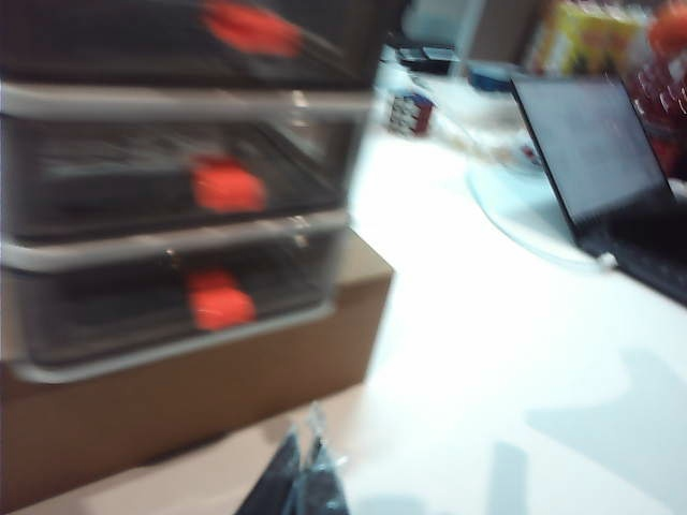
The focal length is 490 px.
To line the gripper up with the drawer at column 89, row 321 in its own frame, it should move 9 cm left and 3 cm down.
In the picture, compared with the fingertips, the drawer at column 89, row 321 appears higher.
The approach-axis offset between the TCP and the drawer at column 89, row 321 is 9 cm.
